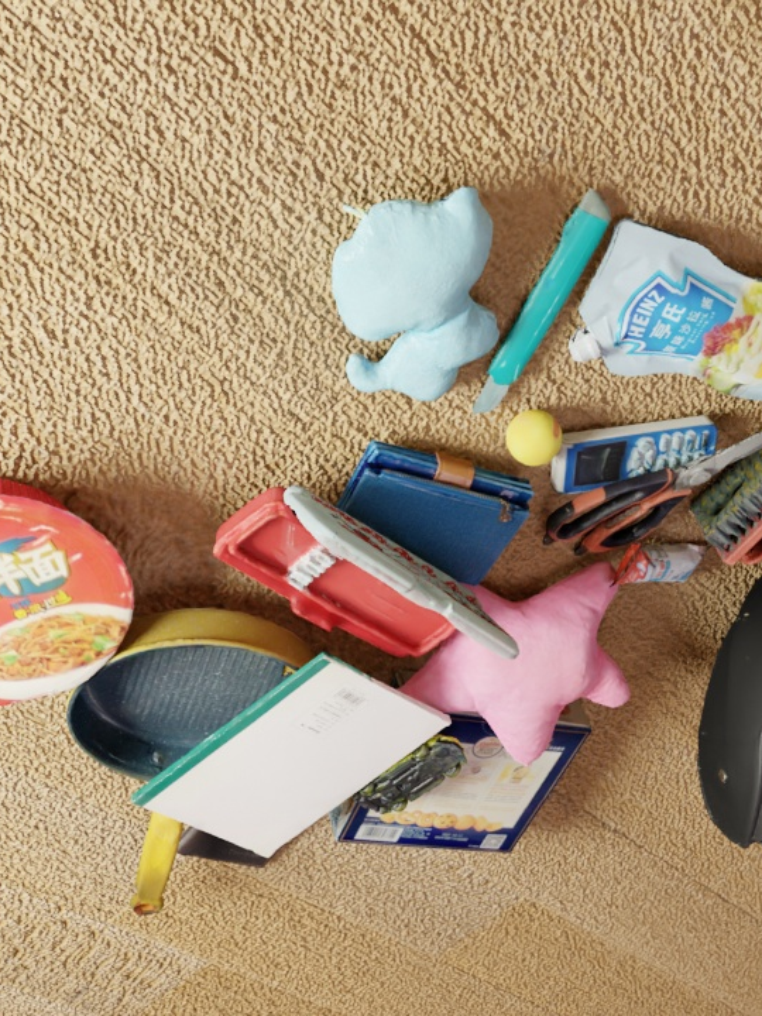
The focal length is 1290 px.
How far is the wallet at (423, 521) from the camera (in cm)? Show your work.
Endpoints: (362, 453), (510, 541)
True size ≈ 12.7 cm
Size in pixels = √((510 − 362)² + (541 − 453)²) = 172 px
Depth = focal length × true size / size in pixels = 1290 × 12.7 / 172 = 95.2 cm
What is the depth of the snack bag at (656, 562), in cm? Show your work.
Endpoints: (616, 565), (701, 561)
True size ≈ 6.9 cm
Size in pixels = √((701 − 616)² + (565 − 561)²) = 85 px
Depth = focal length × true size / size in pixels = 1290 × 6.9 / 85 = 104.7 cm
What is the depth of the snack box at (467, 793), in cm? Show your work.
Endpoints: (332, 831), (586, 715)
True size ≈ 24.7 cm
Size in pixels = √((586 − 332)² + (831 − 715)²) = 279 px
Depth = focal length × true size / size in pixels = 1290 × 24.7 / 279 = 114.2 cm
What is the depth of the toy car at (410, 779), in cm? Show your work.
Endpoints: (366, 808), (461, 744)
True size ≈ 9.4 cm
Size in pixels = √((461 − 366)² + (808 − 744)²) = 115 px
Depth = focal length × true size / size in pixels = 1290 × 9.4 / 115 = 105.4 cm
